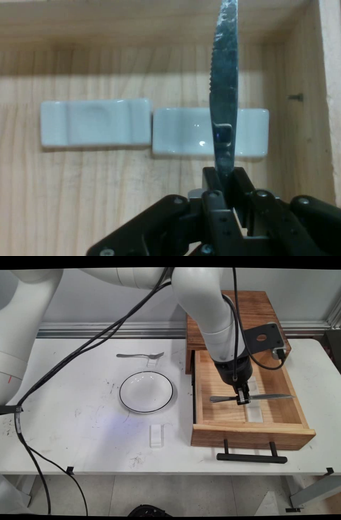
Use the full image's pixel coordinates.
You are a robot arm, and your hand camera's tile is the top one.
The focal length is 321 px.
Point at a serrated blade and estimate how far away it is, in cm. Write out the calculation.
Position in the image: (224, 91)
Edge pixels: (209, 97), (237, 97)
Apparent size = 237 − 209 = 28 px
Real size ≈ 1.5 cm
Distance from the camera = focal length × real size ÷ apparent size = 321 × 1.5 ÷ 28 = 17.2 cm
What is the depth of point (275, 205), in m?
0.12
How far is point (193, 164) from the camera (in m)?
0.32
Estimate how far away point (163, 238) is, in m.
0.12
